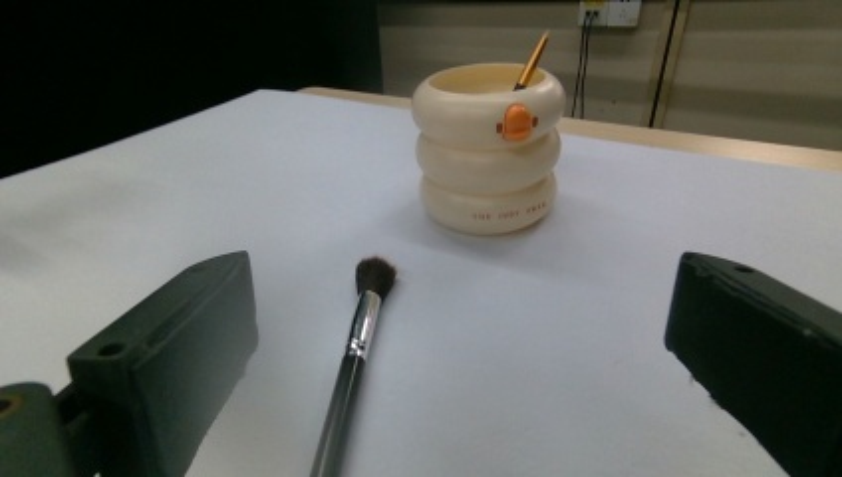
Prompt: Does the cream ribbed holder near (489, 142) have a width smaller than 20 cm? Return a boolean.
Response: True

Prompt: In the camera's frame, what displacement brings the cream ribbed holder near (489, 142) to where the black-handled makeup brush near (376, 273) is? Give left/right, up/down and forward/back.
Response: 6.9 cm to the left, 8.0 cm down, 0.0 cm back.

